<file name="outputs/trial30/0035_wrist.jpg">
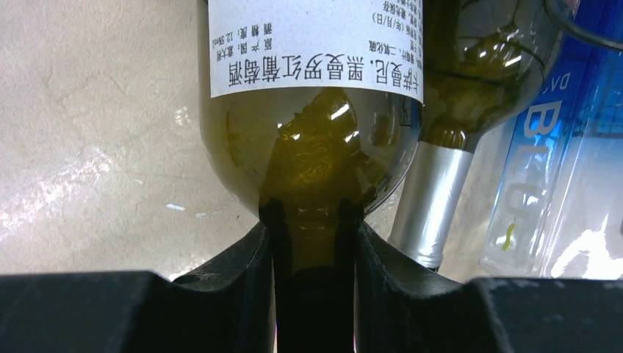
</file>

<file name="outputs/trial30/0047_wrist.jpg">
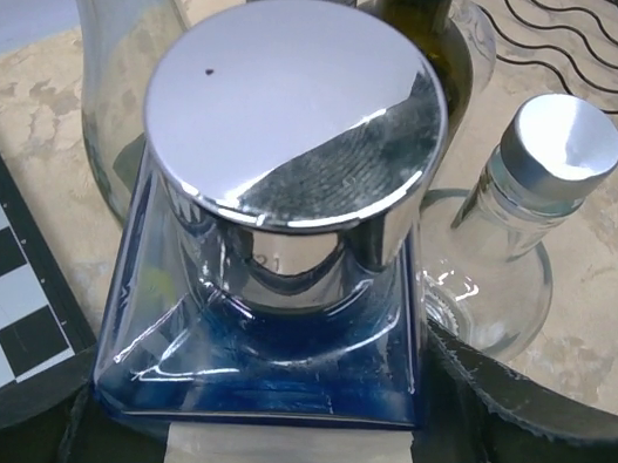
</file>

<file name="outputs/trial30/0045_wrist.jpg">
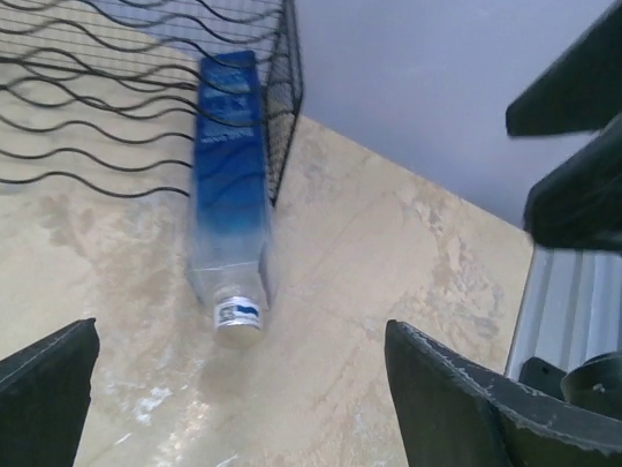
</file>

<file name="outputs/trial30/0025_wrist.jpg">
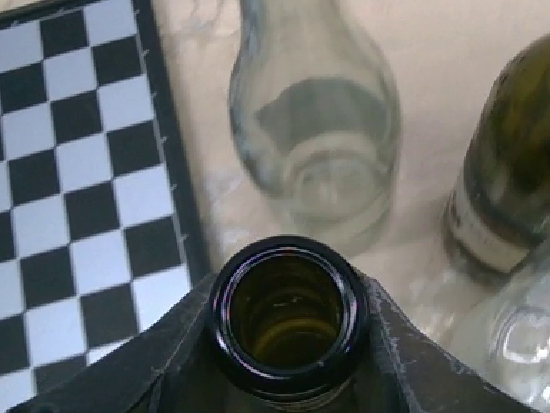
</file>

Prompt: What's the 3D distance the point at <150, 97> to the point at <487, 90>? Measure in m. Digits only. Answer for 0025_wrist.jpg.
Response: 0.24

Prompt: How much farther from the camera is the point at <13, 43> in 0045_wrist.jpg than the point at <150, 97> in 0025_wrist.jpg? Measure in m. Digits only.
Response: 0.10

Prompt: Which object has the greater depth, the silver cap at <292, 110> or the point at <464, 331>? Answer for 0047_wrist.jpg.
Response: point at <464, 331>

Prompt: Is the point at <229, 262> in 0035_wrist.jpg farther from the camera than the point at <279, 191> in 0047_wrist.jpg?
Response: yes

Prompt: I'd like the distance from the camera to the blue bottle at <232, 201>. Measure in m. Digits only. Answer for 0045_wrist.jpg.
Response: 0.37

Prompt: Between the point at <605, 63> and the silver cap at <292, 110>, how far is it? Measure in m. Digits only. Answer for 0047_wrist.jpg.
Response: 0.56

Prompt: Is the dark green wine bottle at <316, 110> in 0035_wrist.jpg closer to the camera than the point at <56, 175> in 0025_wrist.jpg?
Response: yes

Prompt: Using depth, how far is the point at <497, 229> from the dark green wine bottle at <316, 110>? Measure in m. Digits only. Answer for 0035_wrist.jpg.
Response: 0.22

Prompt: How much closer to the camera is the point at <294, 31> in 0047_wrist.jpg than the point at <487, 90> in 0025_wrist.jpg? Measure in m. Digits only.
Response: 0.34

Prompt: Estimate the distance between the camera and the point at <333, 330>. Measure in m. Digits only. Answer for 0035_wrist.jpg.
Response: 0.10

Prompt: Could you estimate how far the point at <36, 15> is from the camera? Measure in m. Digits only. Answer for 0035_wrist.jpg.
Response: 0.14

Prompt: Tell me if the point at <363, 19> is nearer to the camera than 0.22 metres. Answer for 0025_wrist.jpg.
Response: no

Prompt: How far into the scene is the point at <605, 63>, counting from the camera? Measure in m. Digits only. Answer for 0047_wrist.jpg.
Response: 0.51

